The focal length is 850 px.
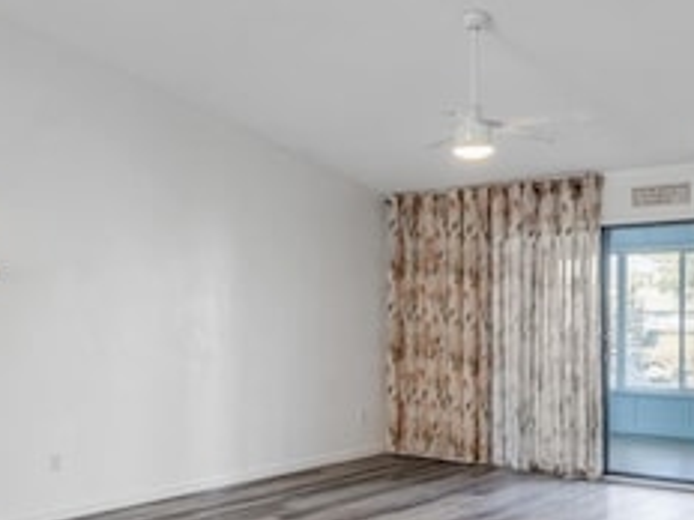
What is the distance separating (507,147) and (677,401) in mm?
4597

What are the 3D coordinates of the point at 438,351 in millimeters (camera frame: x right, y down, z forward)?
(893, 968, 8875)

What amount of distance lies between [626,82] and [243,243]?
3362 mm

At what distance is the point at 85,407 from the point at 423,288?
4057mm

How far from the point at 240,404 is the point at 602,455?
3.27m

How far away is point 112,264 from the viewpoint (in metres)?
6.43

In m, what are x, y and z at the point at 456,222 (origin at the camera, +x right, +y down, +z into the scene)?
(1.05, -0.35, 8.78)

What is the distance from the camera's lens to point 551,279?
809cm

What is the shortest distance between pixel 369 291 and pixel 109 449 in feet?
12.1

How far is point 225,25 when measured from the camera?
19.0 ft

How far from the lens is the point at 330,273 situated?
860 cm

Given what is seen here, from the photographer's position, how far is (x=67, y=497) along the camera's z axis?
595cm

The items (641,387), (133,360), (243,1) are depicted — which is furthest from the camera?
(641,387)

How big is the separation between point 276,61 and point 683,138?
3.21m

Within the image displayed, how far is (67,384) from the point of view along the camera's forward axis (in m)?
6.02

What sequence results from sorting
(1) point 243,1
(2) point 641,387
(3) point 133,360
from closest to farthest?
1. (1) point 243,1
2. (3) point 133,360
3. (2) point 641,387

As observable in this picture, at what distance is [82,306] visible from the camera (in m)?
6.18

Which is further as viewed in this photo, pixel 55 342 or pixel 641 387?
pixel 641 387

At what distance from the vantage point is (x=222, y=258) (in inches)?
292

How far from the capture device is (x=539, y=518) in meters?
6.18

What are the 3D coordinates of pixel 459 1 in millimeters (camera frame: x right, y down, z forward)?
(623, -1504, 5239)

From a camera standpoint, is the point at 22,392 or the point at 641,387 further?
the point at 641,387

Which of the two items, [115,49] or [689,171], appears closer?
[115,49]
